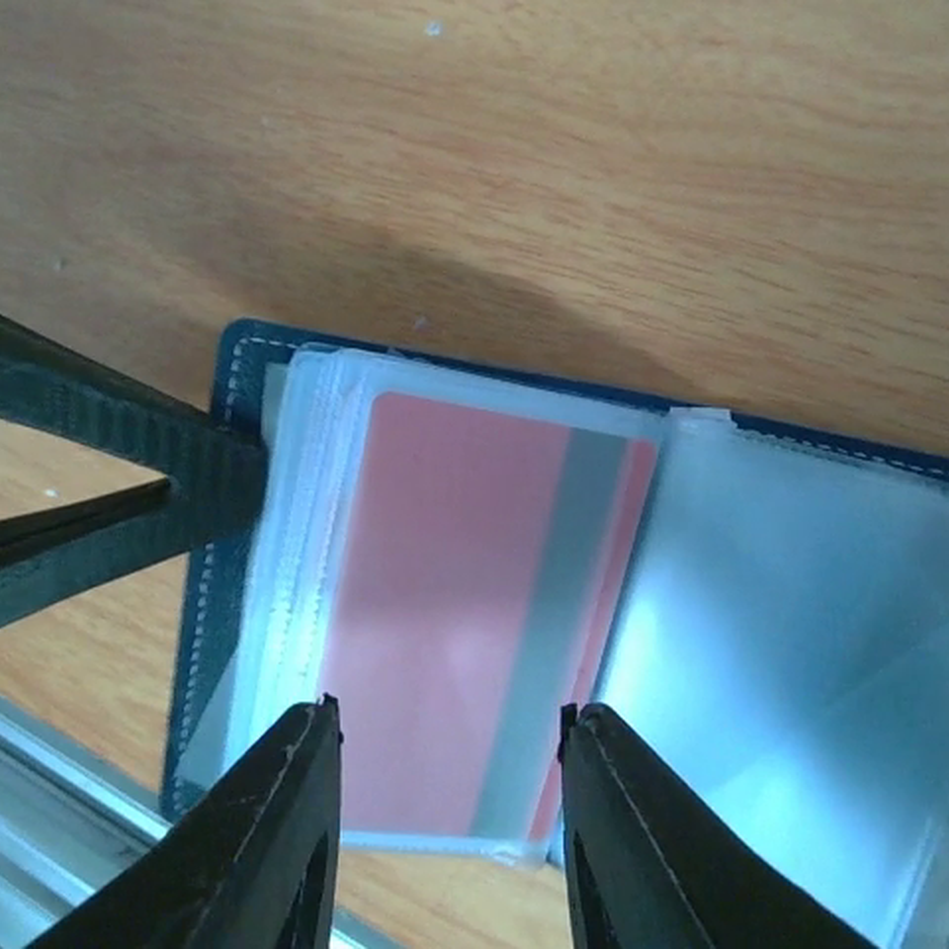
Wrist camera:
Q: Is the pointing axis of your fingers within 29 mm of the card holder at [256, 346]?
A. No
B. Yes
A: A.
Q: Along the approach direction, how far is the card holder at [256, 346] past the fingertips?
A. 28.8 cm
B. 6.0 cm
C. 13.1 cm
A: B.
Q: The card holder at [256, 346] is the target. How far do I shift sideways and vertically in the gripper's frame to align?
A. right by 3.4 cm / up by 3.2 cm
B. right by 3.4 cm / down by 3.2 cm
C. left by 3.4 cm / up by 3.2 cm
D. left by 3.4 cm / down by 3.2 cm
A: C.
